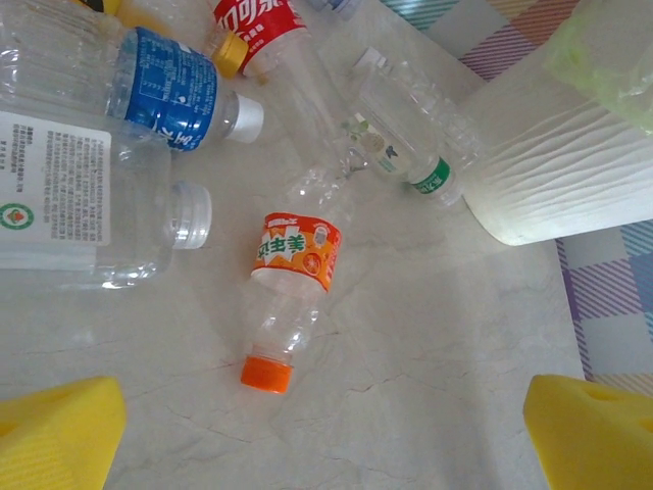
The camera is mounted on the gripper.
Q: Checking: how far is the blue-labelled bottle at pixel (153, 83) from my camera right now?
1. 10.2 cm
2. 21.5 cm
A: 2.
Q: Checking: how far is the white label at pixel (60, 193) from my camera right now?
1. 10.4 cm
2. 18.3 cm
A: 2.
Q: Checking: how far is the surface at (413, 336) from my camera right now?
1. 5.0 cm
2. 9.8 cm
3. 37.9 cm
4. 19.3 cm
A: 3.
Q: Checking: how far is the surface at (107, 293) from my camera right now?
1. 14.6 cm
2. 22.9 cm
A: 2.
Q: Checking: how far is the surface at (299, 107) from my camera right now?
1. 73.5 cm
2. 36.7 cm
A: 2.
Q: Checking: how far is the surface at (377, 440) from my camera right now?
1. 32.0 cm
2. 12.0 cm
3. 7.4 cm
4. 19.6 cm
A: 1.
